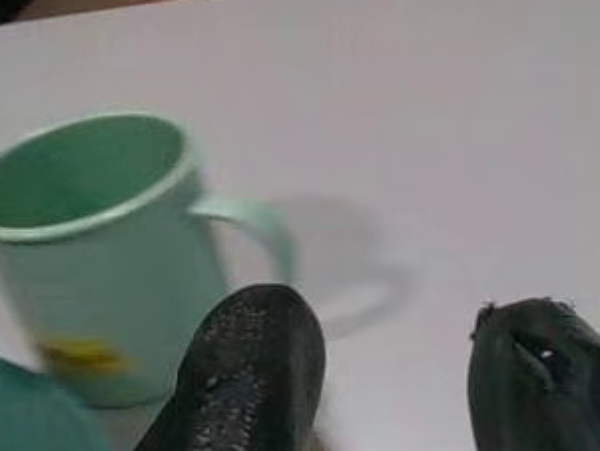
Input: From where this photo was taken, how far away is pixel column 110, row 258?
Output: 25.6cm
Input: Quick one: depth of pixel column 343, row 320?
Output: 31.2cm
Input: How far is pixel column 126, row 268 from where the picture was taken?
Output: 26.0cm
